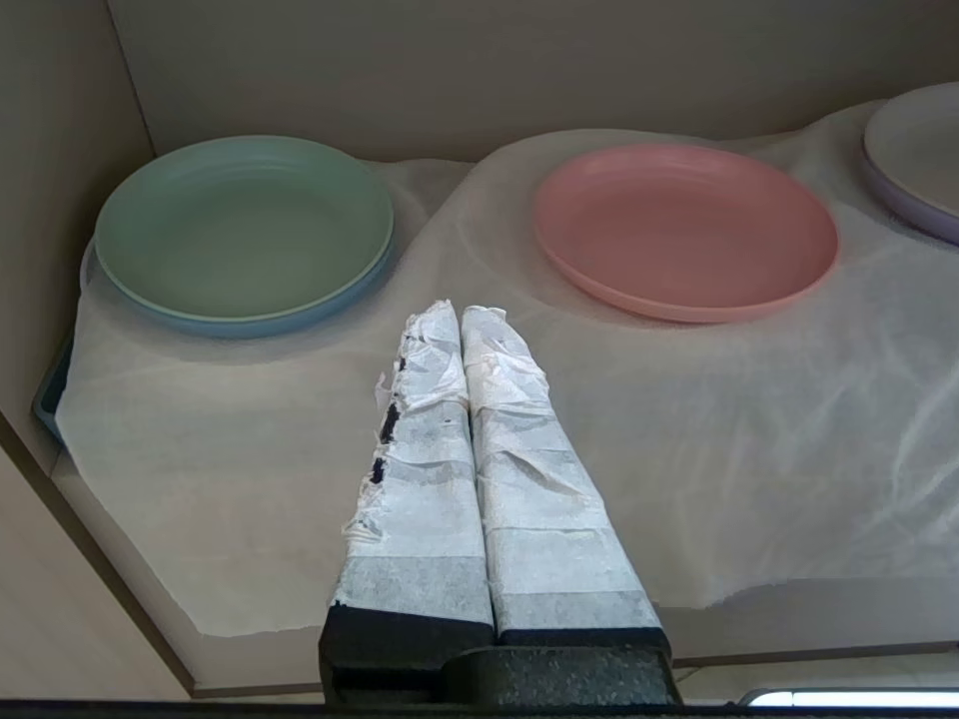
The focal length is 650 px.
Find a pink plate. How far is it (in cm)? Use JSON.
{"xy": [680, 228], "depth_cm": 47.1}
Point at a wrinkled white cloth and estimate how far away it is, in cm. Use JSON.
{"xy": [809, 440], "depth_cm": 41.0}
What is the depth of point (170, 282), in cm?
42.6
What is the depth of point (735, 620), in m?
0.60
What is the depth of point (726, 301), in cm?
41.8
